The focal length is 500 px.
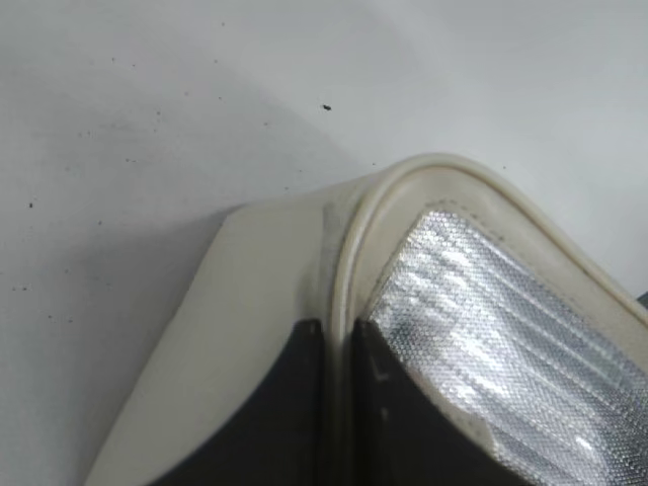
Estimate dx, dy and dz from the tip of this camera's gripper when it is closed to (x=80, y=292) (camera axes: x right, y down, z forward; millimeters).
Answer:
(-112, -6, 104)

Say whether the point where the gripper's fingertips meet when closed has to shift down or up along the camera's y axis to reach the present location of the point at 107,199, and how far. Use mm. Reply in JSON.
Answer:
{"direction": "up", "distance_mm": 48}

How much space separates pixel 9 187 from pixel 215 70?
0.106m

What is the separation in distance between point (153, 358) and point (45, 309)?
0.051m

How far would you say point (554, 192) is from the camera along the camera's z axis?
327mm

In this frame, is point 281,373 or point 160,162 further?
point 160,162

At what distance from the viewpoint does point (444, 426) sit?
3.00 inches

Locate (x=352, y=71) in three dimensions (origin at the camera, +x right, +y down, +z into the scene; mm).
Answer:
(16, -86, 276)

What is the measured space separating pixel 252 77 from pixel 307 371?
0.196 metres

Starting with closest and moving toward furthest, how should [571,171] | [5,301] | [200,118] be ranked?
[5,301], [200,118], [571,171]

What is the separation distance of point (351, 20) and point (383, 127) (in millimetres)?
60

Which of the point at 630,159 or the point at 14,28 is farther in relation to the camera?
the point at 630,159

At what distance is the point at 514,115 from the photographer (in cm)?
31.7

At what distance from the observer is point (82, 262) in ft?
0.738

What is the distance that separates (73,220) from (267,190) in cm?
9.0

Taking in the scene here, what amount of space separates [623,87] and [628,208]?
0.085 m

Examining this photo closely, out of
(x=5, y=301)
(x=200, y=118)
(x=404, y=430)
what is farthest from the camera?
(x=200, y=118)

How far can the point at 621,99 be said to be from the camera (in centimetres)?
35.2

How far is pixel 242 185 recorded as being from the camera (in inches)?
9.91

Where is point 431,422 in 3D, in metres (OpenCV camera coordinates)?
(0.017, 0.030, 0.077)

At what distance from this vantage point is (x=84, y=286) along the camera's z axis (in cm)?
22.5

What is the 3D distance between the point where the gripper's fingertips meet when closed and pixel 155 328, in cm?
14.2

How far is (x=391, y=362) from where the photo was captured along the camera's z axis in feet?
0.316

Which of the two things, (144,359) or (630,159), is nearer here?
(144,359)

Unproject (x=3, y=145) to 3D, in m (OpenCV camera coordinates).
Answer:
(-0.137, -0.035, 0.215)

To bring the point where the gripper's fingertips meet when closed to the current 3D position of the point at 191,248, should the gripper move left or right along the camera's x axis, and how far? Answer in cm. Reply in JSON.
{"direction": "left", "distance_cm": 6.7}

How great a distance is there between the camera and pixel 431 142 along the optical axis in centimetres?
29.4
